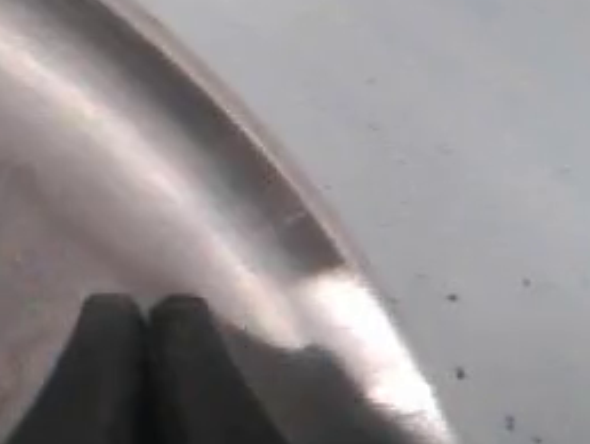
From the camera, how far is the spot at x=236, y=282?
0.165m

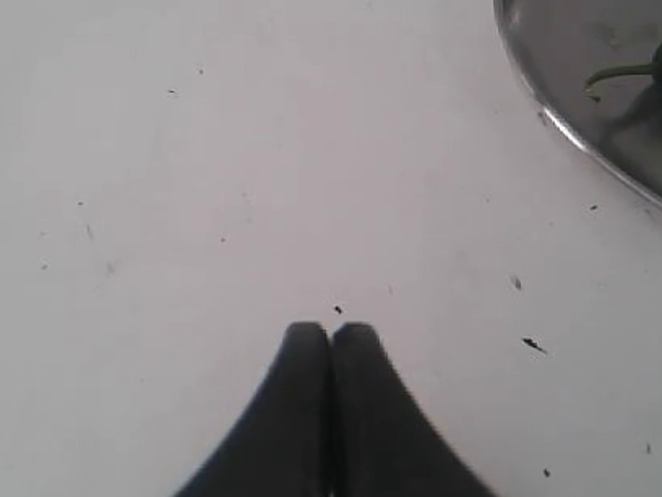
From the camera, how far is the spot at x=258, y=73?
0.310m

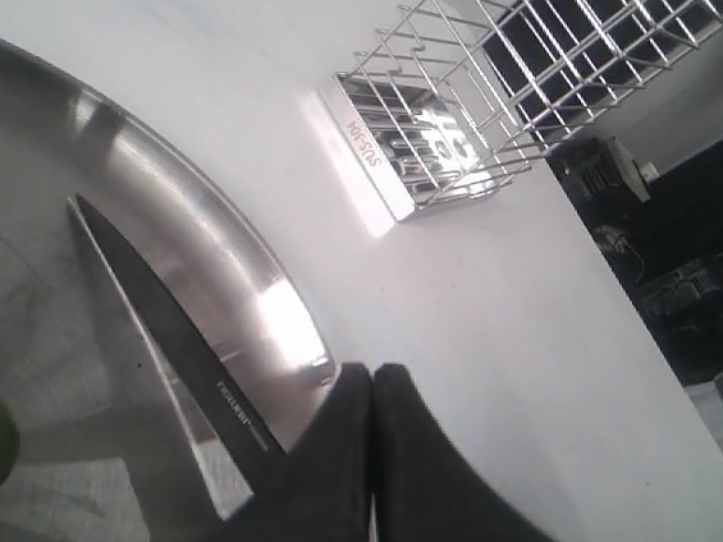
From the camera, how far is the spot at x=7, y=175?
0.192m

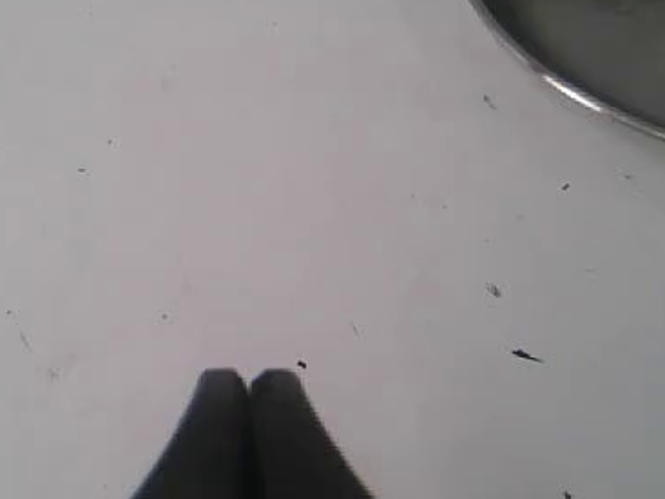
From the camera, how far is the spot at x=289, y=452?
0.094m

